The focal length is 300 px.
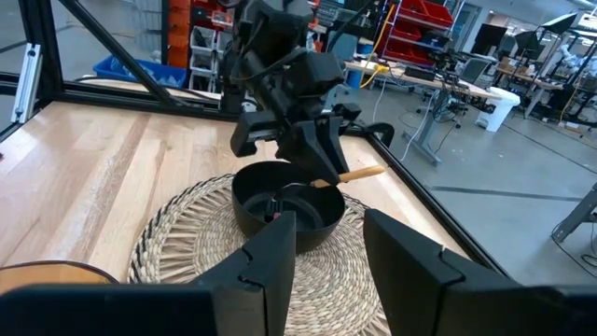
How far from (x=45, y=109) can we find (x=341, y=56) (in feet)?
7.03

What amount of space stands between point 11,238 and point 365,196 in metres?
0.51

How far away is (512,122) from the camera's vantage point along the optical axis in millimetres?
5239

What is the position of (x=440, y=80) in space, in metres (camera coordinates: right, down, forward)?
(1.256, -0.794, 2.671)

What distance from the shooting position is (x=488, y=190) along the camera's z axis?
109.83 inches

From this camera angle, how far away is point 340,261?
1.340 feet

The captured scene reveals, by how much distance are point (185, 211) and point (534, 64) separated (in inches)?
248.41

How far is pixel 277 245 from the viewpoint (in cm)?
7.4

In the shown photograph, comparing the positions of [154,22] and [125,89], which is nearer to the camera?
[125,89]

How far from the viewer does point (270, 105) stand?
0.36 metres

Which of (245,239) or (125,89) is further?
(125,89)

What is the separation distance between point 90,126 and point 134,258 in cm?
35.4

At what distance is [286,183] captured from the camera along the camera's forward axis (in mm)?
489

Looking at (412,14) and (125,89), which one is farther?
(412,14)

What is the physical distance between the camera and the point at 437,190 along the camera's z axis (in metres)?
2.56

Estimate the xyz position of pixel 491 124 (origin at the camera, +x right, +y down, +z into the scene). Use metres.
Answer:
(2.790, -0.658, 4.358)

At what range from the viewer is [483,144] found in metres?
3.96

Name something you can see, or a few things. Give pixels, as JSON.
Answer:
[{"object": "bowl", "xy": [288, 205]}]
